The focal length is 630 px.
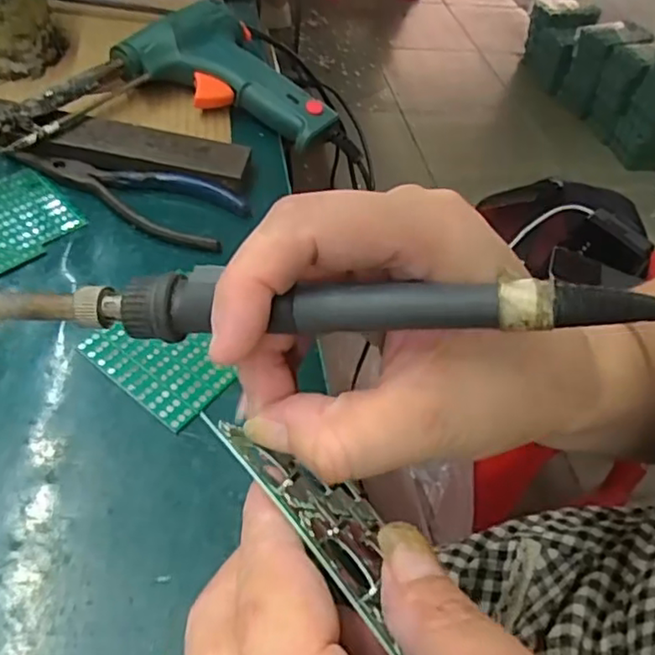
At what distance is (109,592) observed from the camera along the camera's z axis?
0.795ft

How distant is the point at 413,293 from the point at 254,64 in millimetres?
316

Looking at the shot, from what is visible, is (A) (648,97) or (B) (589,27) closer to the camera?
(A) (648,97)

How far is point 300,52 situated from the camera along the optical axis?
1.981m

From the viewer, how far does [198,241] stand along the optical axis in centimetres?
34.6

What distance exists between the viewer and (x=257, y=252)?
15.9 cm

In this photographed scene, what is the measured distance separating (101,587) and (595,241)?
68.3 cm

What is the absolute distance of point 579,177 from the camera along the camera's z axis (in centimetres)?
188.5

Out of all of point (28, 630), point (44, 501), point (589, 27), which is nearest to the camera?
point (28, 630)

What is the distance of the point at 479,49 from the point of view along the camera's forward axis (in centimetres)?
230.2

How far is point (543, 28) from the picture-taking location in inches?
84.39

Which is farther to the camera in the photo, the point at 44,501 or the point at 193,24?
the point at 193,24

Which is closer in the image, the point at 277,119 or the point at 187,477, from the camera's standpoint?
the point at 187,477

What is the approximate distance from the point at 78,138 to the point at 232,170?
0.098m

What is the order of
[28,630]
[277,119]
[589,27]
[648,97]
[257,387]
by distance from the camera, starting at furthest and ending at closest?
[589,27] > [648,97] > [277,119] > [28,630] > [257,387]

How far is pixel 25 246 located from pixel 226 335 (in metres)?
0.229

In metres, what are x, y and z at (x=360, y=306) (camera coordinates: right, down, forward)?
(0.009, -0.006, 0.171)

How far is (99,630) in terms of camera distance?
23.4 cm

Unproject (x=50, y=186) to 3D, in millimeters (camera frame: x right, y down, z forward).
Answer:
(-165, -85, 367)

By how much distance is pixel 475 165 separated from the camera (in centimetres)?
188.4

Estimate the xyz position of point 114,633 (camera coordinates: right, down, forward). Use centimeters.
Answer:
(-7.4, 10.5, 23.4)

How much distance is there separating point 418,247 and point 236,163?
238mm

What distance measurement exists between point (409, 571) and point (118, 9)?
49.8 centimetres
